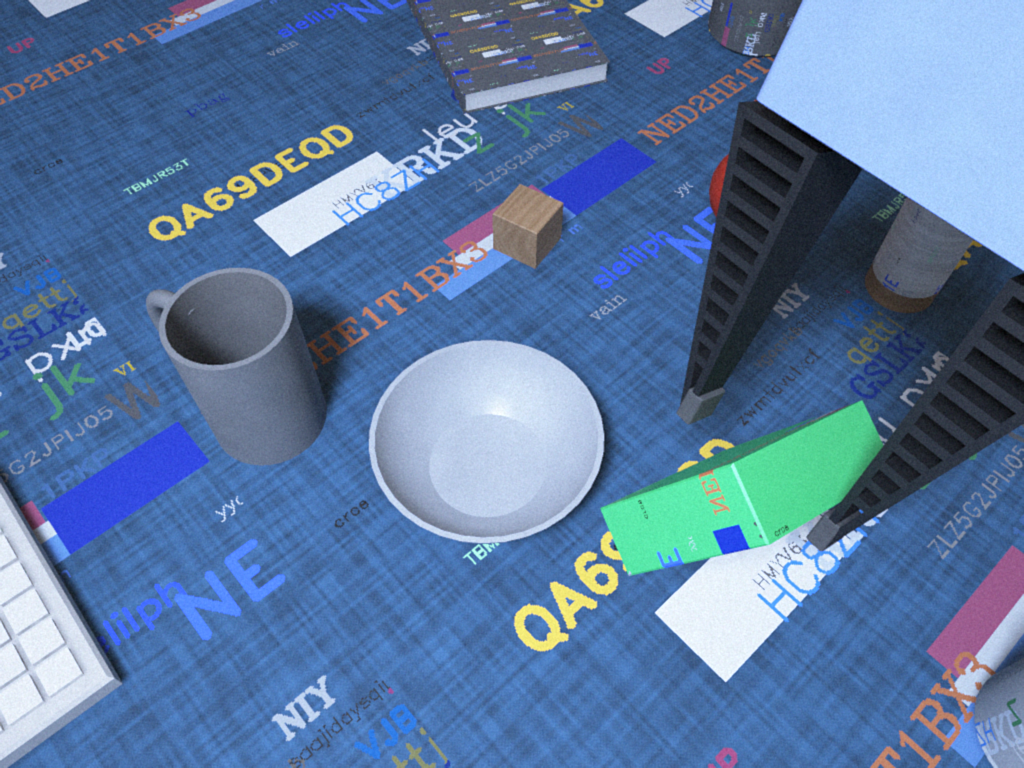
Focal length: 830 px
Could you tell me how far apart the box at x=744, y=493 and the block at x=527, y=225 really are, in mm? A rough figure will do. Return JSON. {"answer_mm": 295}
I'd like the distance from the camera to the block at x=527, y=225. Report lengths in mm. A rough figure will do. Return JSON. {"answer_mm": 528}
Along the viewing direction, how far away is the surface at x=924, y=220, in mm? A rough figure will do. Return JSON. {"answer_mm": 476}
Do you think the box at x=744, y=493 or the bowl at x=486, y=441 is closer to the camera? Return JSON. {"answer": "box"}
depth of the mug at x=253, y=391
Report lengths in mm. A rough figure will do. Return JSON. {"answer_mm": 410}
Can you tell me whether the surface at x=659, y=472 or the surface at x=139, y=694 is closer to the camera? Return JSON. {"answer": "surface at x=139, y=694"}
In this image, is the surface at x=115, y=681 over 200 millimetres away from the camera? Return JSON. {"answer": true}
